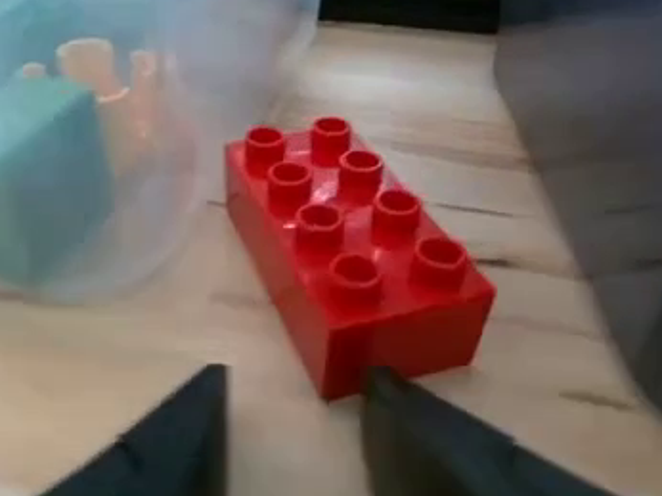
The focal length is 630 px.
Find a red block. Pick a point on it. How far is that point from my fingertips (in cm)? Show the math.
Where the fingertips would meet: pixel (300, 392), depth ≈ 10.9 cm
Red block: pixel (375, 282), depth ≈ 9.4 cm
Ahead = object depth - fingertip depth = 9.4 - 10.9 = -1.5 cm
Right of the fingertips ≈ 1.0 cm
Down from the fingertips ≈ -1.9 cm
Straight-line distance = sqrt(ahead^2 + right^2 + down^2) = sqrt((-1.5)^2 + 1.0^2 + (-1.9)^2) = 2.6 cm
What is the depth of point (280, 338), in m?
0.11
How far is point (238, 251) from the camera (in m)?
0.13
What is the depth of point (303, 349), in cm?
10.7
